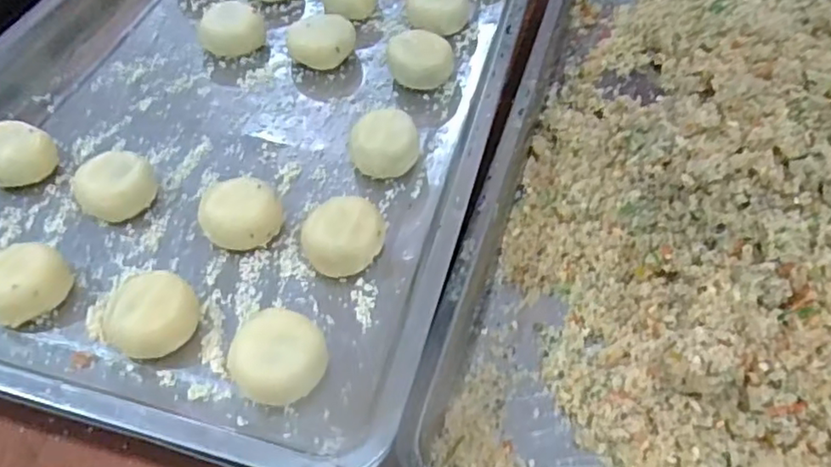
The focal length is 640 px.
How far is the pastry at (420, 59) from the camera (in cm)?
51.9
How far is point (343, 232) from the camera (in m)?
0.395
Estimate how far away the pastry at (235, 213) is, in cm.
42.3
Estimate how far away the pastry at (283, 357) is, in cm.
35.3
